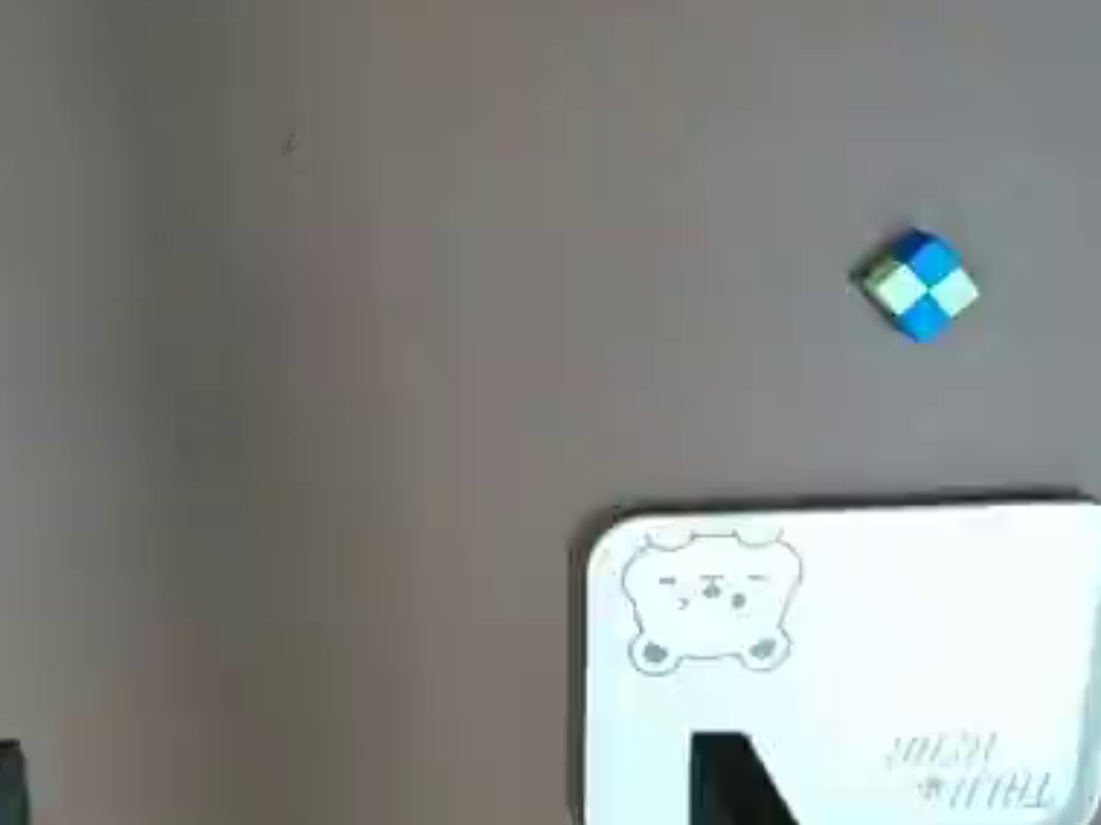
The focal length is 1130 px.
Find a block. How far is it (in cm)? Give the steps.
Position in the image: (922, 283)
Opposite edges: (886, 249), (956, 318)
Apparent span = sqrt((956 - 886)^2 + (318 - 249)^2) = 98 px
Actual span ≈ 5.0 cm
Distance = focal length * actual span / apparent span = 1130 * 5.0 / 98 = 57.7 cm
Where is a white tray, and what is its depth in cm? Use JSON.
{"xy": [913, 660], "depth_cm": 63.9}
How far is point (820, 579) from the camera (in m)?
0.626
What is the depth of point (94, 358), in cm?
59.2
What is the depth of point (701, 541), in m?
0.620
